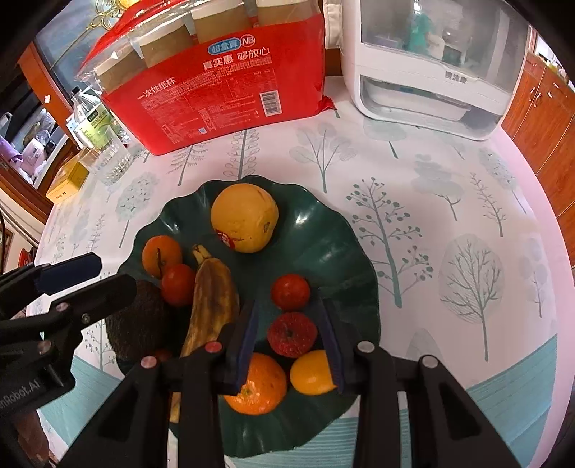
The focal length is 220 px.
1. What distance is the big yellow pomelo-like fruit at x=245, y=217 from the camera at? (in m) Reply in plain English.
In camera coordinates, the big yellow pomelo-like fruit at x=245, y=217 has a depth of 0.154 meters.
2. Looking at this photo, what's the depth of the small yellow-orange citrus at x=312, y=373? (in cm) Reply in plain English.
The estimated depth of the small yellow-orange citrus at x=312, y=373 from the camera is 11.9 centimeters.
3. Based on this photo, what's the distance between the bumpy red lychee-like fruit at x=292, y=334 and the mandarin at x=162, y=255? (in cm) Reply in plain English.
The actual distance between the bumpy red lychee-like fruit at x=292, y=334 and the mandarin at x=162, y=255 is close to 12.3 centimeters.
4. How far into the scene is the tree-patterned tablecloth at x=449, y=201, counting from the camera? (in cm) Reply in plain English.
Measured from the camera, the tree-patterned tablecloth at x=449, y=201 is 18.8 centimeters away.
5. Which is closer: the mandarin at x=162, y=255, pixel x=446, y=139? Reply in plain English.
Of pixel x=446, y=139 and the mandarin at x=162, y=255, the one nearer the lens is the mandarin at x=162, y=255.
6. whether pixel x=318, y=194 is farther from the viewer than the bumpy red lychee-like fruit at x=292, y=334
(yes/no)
yes
